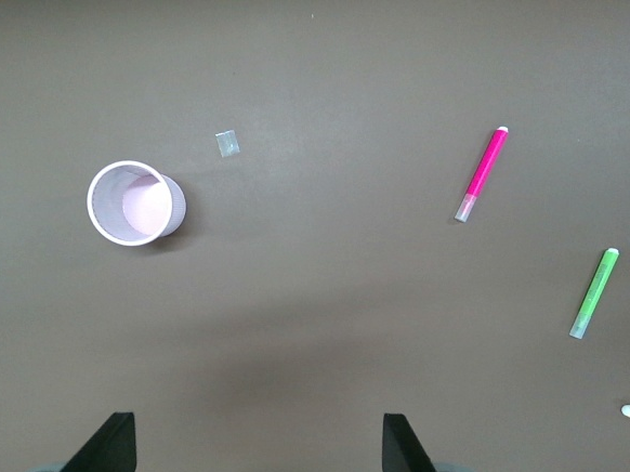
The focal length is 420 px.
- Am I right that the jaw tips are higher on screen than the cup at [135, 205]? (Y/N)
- N.
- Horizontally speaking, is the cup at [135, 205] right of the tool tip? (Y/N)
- N
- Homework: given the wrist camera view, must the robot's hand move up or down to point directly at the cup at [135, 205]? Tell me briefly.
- Direction: up.
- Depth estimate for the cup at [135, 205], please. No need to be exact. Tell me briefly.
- Approximately 0.53 m.
